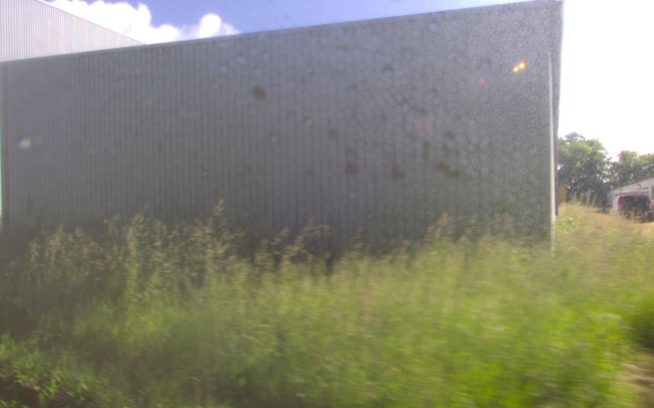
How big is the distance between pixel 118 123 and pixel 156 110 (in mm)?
1300

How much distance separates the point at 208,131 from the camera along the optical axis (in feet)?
33.8

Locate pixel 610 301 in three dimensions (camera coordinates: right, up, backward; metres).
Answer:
(2.68, -0.89, -4.52)

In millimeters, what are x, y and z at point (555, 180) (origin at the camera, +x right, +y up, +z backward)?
(3580, 352, -7510)

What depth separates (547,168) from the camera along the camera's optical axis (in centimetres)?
749

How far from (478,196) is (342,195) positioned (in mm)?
2469

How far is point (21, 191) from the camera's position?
43.3ft

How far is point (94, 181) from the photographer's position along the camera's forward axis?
11.9 metres

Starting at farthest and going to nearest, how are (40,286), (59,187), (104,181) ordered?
(59,187), (104,181), (40,286)

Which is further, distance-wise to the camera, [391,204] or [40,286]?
[391,204]

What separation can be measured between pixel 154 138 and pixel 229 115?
223cm

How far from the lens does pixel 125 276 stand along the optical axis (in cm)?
584

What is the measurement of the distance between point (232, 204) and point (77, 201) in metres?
4.98

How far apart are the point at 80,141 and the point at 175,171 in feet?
11.0

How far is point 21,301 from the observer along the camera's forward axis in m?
5.29

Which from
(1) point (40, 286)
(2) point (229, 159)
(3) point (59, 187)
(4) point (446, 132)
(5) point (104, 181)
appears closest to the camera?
(1) point (40, 286)

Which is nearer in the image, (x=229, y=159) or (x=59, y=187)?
(x=229, y=159)

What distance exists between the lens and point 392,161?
336 inches

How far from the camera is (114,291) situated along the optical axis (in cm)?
526

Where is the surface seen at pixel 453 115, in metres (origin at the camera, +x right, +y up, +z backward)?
(2.13, 1.45, -8.06)

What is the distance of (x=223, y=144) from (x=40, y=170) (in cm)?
630

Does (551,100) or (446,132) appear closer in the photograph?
(551,100)

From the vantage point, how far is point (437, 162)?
26.9ft
